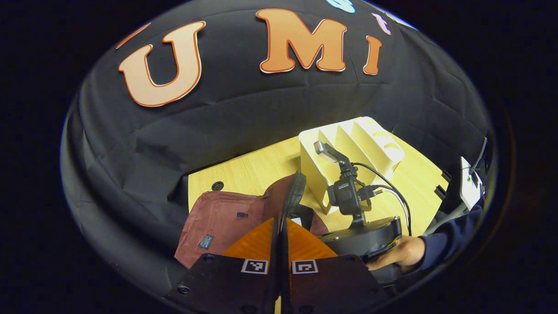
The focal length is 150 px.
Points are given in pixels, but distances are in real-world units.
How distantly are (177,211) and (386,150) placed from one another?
32.97 inches

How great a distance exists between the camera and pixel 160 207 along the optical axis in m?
0.398

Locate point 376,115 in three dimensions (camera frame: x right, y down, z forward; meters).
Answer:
(0.729, -0.358, 0.867)

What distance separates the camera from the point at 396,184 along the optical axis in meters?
0.436

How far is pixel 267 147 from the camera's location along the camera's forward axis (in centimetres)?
69.4

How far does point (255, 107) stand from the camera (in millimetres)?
487

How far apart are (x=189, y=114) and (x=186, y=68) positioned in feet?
0.591

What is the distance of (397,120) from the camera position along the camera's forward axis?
3.005 feet

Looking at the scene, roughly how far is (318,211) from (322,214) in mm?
17

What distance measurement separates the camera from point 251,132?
1.889ft

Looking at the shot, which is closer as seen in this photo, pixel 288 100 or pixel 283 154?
pixel 288 100

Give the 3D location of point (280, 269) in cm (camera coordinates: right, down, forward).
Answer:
(0.1, 7.3, 6.0)

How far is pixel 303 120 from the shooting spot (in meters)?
0.641

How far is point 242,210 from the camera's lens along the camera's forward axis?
364mm

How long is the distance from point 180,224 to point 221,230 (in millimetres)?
300

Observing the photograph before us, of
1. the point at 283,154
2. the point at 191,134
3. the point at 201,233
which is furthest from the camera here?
the point at 283,154

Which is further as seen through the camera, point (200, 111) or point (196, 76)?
point (200, 111)

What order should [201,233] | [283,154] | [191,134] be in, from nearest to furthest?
[201,233]
[191,134]
[283,154]

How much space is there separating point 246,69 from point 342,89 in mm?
455

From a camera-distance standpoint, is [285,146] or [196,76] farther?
[285,146]

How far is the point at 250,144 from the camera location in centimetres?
62.7

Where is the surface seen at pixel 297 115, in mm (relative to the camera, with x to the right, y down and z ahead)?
(80, -206, 602)

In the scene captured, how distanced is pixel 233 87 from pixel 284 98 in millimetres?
196
